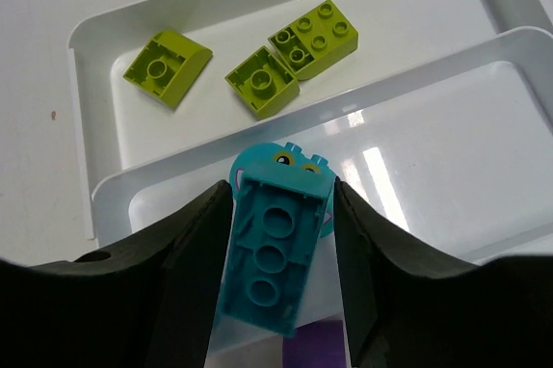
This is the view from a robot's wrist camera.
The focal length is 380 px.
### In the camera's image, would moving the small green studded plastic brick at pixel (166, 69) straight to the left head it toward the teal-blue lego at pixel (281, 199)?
No

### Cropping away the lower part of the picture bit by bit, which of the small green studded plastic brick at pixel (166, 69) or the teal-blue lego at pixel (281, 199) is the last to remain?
The small green studded plastic brick

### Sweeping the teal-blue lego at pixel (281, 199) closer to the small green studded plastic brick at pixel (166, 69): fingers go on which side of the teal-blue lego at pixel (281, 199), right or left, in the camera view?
Right

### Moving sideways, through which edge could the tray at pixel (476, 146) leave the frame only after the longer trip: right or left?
Left

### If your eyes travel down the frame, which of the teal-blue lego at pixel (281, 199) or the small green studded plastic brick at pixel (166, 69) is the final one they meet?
The teal-blue lego

